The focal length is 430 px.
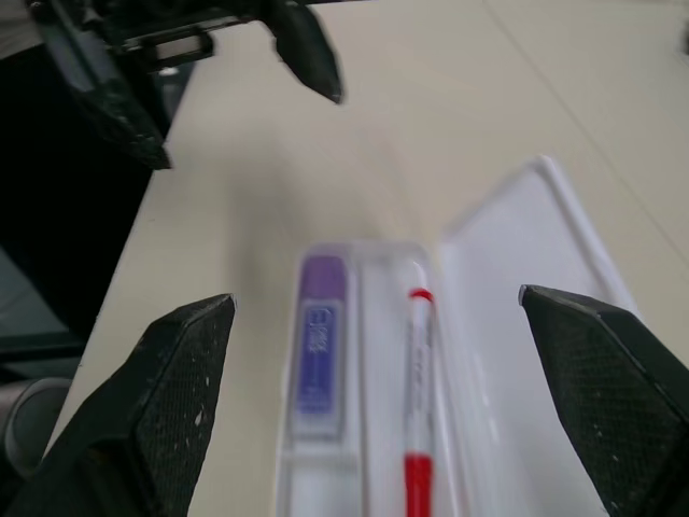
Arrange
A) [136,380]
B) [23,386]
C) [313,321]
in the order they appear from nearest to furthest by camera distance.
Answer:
[136,380]
[313,321]
[23,386]

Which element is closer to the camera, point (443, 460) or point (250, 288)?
point (443, 460)

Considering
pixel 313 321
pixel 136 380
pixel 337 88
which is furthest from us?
pixel 313 321

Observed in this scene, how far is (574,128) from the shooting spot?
40.7 cm

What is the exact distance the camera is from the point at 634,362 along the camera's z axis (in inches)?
2.52

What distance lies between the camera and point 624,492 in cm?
6.6

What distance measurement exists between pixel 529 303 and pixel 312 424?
0.162 meters

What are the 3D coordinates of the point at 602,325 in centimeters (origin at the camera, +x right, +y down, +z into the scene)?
(4.5, 1.1, 7.1)

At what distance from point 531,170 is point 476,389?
4.98 inches

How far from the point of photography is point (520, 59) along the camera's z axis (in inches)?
19.62

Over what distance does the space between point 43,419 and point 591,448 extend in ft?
1.333

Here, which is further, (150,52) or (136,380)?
(150,52)

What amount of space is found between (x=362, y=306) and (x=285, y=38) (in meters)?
0.160

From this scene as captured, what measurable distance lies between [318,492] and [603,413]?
0.172 metres

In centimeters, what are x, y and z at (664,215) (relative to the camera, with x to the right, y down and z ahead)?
(26.2, -3.4, 33.2)

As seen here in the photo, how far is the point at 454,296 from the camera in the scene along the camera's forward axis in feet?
0.878

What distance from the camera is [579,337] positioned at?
0.254 feet

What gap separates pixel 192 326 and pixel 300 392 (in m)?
0.174

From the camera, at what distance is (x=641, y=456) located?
0.206 ft

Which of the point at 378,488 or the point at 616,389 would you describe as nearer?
the point at 616,389

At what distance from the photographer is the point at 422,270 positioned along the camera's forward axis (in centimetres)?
29.1

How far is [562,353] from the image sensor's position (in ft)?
0.275

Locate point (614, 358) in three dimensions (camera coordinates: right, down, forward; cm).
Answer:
(4.5, 1.6, 6.8)
